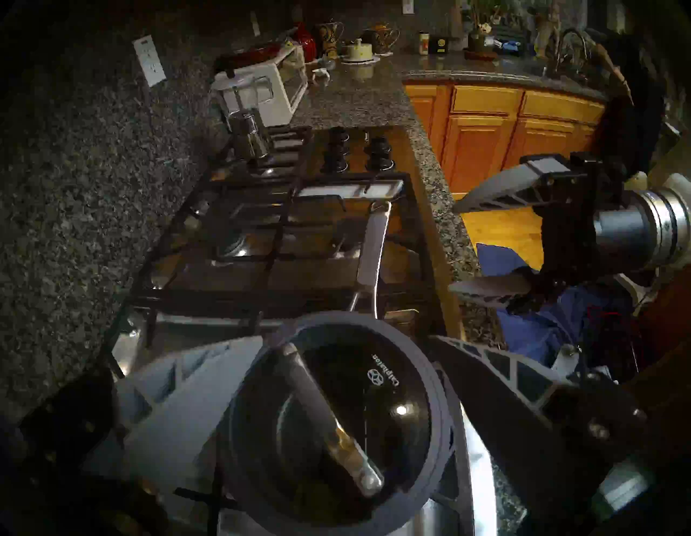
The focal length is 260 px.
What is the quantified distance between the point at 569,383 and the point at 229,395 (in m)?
0.10

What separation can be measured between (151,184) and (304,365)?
0.58 meters

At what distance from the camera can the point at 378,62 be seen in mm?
1337

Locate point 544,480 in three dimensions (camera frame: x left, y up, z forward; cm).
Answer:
(-4.7, -5.0, 4.7)

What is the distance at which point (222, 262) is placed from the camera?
16.25 inches

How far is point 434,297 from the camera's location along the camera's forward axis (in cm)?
32.6

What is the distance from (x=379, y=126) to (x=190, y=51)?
1.846ft

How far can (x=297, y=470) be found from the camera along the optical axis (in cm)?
22.3

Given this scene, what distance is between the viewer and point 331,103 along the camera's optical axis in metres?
0.91

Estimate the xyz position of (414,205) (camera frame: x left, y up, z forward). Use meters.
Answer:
(-0.122, 0.110, 0.451)

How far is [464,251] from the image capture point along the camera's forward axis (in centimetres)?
40.9

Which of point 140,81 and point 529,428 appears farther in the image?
point 140,81

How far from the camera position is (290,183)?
54.0 cm

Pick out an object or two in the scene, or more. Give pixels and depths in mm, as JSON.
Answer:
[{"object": "loop handle", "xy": [329, 415], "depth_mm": 120}]

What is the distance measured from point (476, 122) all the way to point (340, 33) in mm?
1033

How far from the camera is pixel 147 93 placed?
45.7cm

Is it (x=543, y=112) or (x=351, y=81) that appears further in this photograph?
(x=543, y=112)
